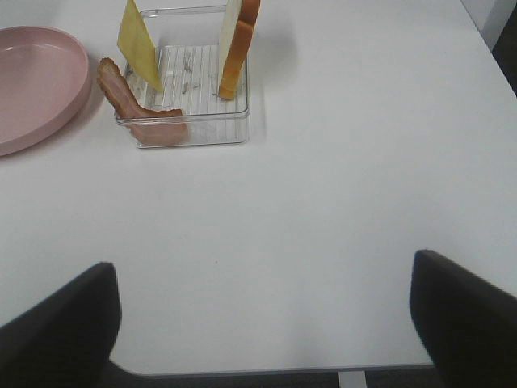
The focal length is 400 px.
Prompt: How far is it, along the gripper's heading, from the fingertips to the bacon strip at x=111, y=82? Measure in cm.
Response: roughly 29.7 centimetres

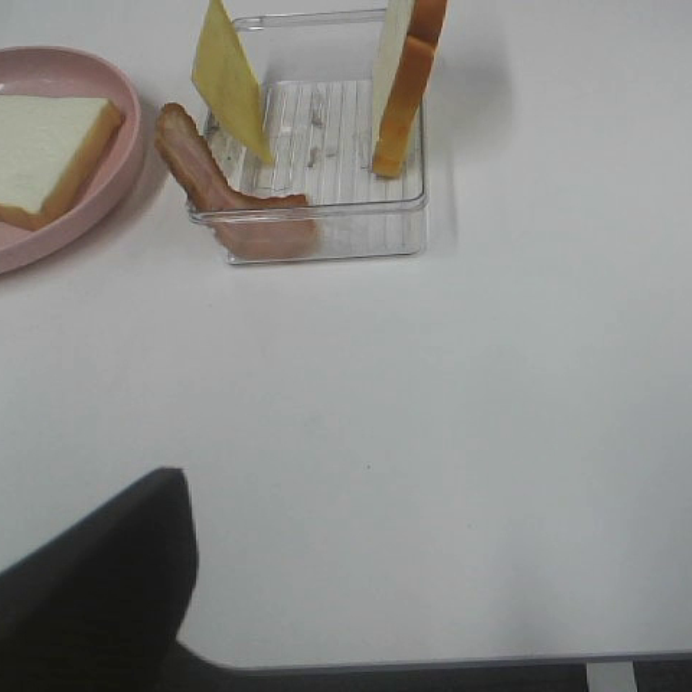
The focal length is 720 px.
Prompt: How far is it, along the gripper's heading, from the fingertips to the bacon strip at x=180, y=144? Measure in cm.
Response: roughly 29.7 centimetres

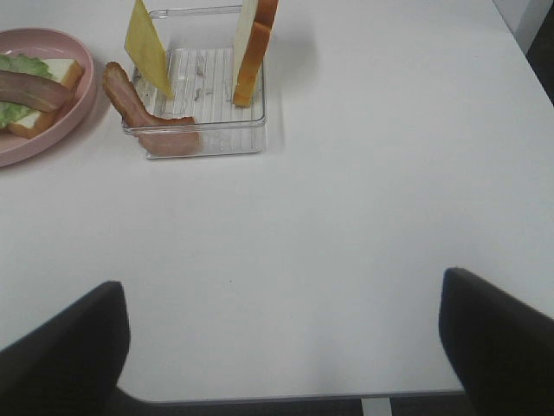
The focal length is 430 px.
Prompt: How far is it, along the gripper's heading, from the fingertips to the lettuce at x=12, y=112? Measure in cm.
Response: roughly 34.6 centimetres

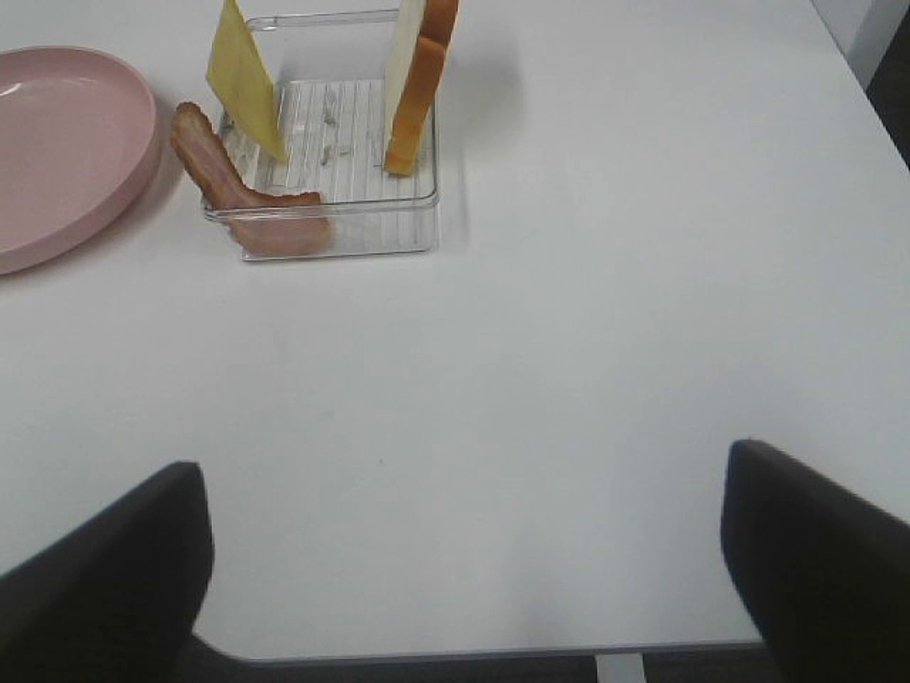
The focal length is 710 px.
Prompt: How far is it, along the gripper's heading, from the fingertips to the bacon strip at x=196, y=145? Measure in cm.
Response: roughly 29.7 centimetres

